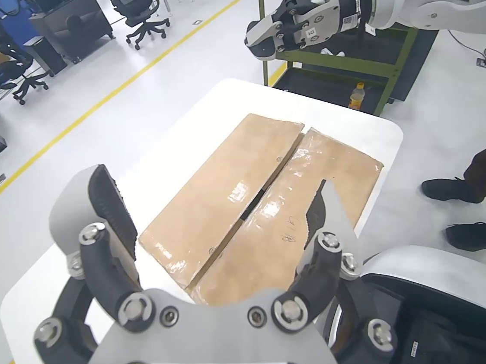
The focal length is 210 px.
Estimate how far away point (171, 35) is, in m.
2.725
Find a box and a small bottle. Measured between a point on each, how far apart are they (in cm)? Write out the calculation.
Box: pixel (231, 236), depth ≈ 28.1 cm
Small bottle: pixel (356, 97), depth ≈ 107.7 cm
Difference in the image plane ≈ 88.0 cm
Depth difference = 107.7 − 28.1 = 79.6 cm
Straight-line distance = √(difference in the image plane² + depth difference²) = √(88.0² + 79.6²) = 118.7 cm
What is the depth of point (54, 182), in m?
1.602
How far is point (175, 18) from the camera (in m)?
3.023
